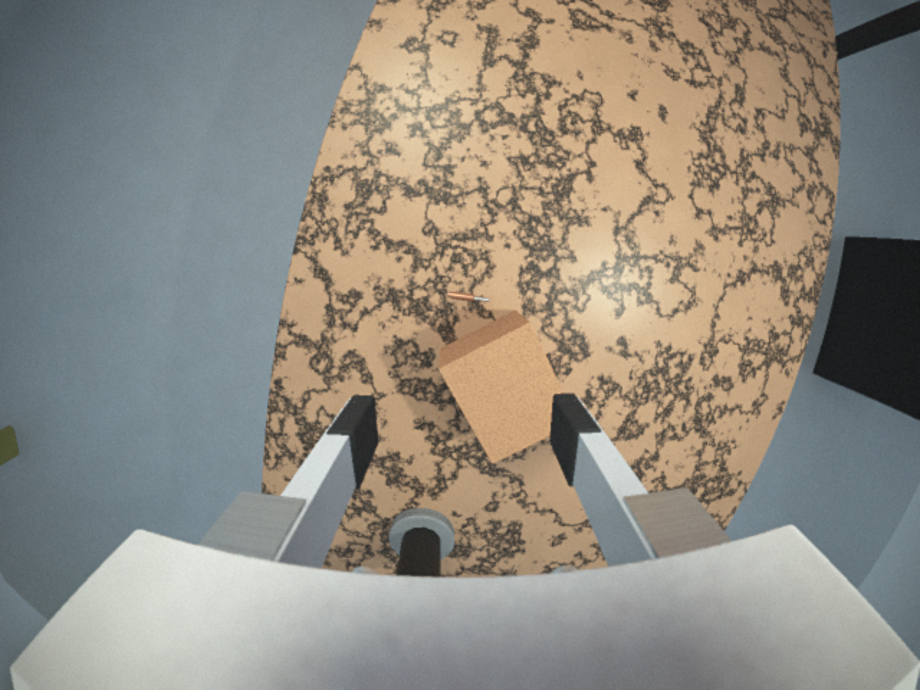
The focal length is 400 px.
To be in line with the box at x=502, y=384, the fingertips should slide 3.7 centimetres right.
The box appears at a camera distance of 37.5 centimetres.
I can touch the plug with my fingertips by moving 0.4 centimetres right, 1.9 centimetres up and 28.4 centimetres forward.
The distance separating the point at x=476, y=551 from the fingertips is 44.7 centimetres.
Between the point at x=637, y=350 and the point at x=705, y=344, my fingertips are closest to the point at x=637, y=350.
